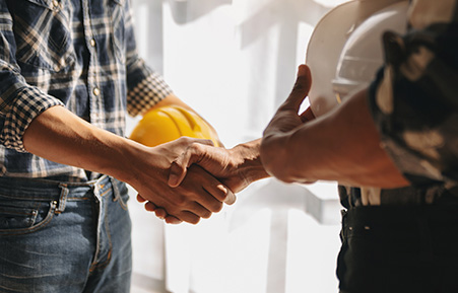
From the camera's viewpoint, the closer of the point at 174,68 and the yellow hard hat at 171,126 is the yellow hard hat at 171,126.
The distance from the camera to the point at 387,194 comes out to 1.11 metres.
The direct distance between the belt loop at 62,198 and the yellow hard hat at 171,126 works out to 0.27 metres.
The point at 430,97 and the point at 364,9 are 0.25 metres apart.
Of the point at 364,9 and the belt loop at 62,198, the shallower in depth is the point at 364,9.
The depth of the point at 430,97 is 0.92 metres.
